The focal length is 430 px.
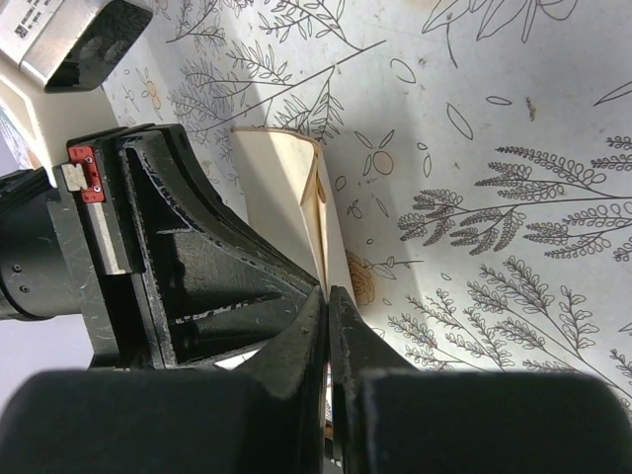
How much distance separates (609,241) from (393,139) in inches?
2.89

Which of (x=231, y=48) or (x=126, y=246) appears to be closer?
(x=126, y=246)

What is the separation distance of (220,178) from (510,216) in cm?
16.4

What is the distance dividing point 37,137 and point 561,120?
0.524 ft

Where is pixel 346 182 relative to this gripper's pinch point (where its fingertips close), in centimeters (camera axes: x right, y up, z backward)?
(0.8, 4.2, -2.6)

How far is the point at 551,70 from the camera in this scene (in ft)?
0.346

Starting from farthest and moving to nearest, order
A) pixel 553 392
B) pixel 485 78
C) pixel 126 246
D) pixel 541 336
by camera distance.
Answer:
pixel 126 246, pixel 541 336, pixel 485 78, pixel 553 392

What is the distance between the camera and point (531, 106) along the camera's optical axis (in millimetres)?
113

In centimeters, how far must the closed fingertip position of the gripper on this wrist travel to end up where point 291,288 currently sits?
4.7

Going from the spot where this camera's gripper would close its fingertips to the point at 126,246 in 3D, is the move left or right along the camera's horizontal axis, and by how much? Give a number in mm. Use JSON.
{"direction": "left", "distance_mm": 75}

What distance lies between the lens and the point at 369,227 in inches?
6.97

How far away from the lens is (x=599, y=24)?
9.5cm

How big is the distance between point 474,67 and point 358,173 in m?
0.061

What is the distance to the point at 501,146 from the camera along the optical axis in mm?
123

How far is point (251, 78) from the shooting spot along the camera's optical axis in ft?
0.623

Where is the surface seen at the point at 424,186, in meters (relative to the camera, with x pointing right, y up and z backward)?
(0.038, 0.018, -0.149)

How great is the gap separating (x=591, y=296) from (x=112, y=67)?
0.195 m

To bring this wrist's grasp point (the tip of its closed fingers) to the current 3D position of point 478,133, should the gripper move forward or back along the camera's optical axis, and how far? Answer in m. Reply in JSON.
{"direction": "back", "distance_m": 0.023}

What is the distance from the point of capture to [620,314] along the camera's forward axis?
0.119 meters

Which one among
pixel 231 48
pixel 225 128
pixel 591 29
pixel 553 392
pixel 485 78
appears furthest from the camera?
pixel 225 128

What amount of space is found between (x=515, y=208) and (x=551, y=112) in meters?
0.030

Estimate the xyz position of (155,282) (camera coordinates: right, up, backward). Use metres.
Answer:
(-0.064, -0.018, -0.172)

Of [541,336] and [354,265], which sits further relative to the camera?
[354,265]

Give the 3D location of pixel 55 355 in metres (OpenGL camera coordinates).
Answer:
(-0.470, -0.214, -0.782)

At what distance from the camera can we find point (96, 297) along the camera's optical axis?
162 millimetres

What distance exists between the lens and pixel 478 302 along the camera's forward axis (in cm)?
15.3

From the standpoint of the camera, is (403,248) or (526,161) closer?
(526,161)
